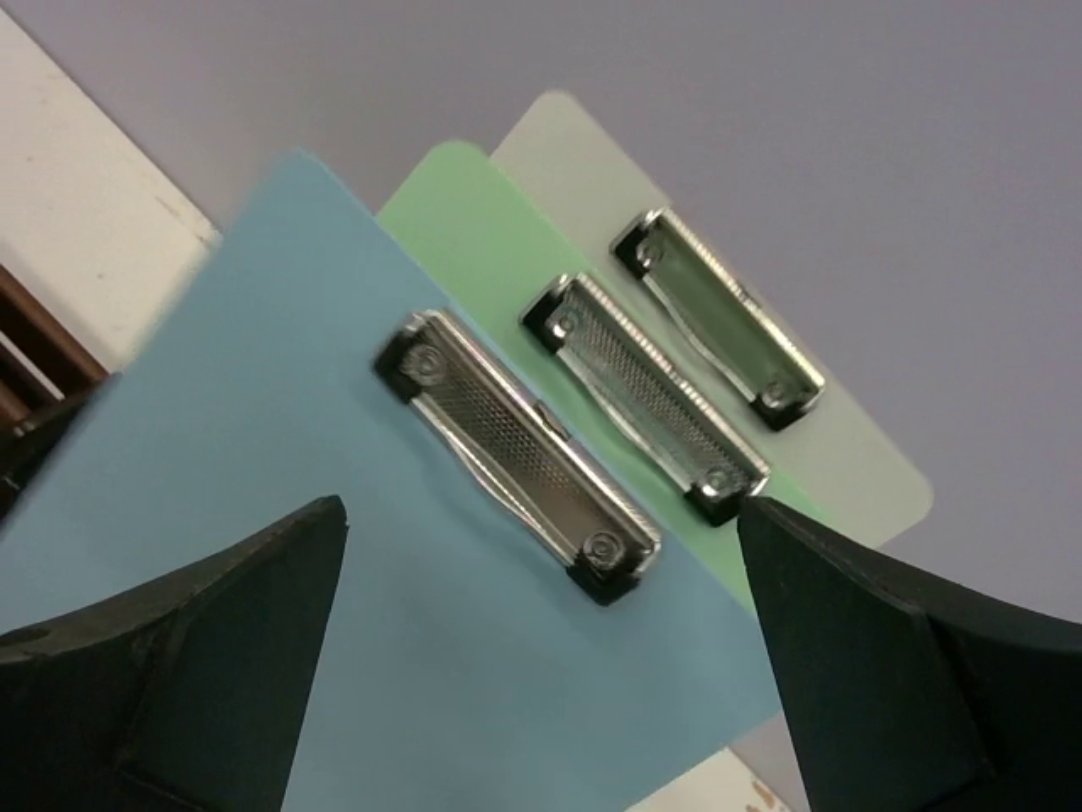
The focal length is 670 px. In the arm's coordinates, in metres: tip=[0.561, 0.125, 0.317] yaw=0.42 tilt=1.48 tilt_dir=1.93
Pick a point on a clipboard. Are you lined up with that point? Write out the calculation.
Clipboard: pixel (479, 685)
Spot straight below the gripper: (389, 630)
Gap right in the picture ≈ 0.031 m
Gap up in the picture ≈ -0.015 m
Picture right, in the arm's axes = (cos(yaw), sin(yaw)) = (cos(0.42), sin(0.42)) = (0.913, 0.408)
Picture up, in the arm's axes = (-sin(yaw), cos(yaw)) = (-0.408, 0.913)
Move = gap right × picture right + gap up × picture up = 0.031 × (0.913, 0.408) + (-0.015) × (-0.408, 0.913) = (0.034, -0.001) m
New position = tip + move = (0.561, 0.125) + (0.034, -0.001) = (0.595, 0.124) m
Distance to move = √(0.034² + (-0.001)²) = 0.034 m
Lined up (within 0.02 m)? 0.034 ≥ 0.02, so no
